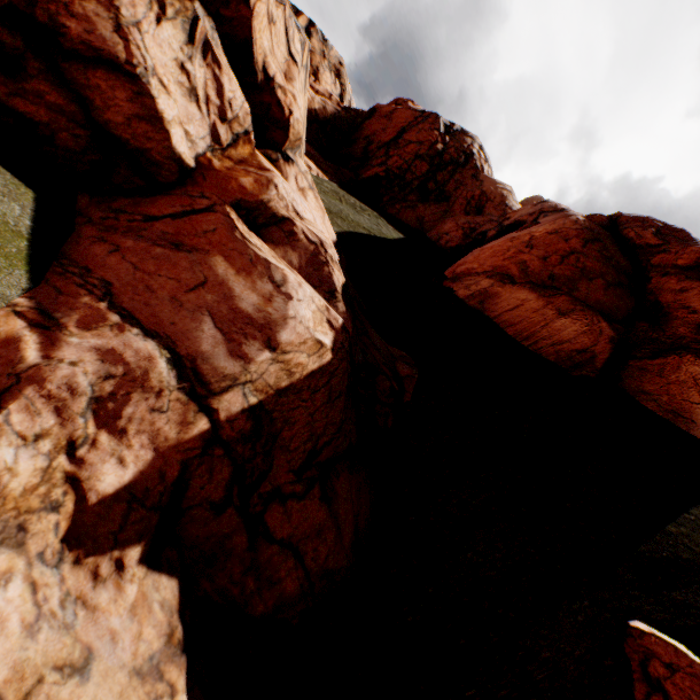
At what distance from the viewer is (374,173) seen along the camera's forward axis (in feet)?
96.9

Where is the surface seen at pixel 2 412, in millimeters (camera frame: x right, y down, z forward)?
(-4144, 753, 4442)

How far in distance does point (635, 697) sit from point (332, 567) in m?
5.28

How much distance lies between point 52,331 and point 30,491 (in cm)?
240

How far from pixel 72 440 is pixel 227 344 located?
2515 millimetres

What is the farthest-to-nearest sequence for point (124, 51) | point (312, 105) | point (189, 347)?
point (312, 105) → point (124, 51) → point (189, 347)

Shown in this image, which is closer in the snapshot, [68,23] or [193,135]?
[68,23]

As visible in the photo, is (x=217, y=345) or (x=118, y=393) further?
(x=217, y=345)

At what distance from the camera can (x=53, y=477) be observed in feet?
14.7

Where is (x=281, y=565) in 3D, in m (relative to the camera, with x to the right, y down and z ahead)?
(-1.17, 3.71, 6.28)

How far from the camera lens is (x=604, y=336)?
14.2 metres

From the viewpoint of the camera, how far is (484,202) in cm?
2980

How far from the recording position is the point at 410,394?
428 inches

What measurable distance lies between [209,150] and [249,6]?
4.21 m

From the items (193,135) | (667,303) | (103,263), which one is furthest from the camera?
(667,303)

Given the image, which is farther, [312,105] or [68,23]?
[312,105]

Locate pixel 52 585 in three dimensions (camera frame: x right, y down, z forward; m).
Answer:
(-3.27, 2.60, 4.04)

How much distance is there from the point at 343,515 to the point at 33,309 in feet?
21.3

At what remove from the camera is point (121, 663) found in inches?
160

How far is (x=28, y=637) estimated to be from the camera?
3584mm

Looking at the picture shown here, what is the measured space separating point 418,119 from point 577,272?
2493 cm

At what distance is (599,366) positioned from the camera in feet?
46.5

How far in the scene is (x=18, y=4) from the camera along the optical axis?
6.63 meters
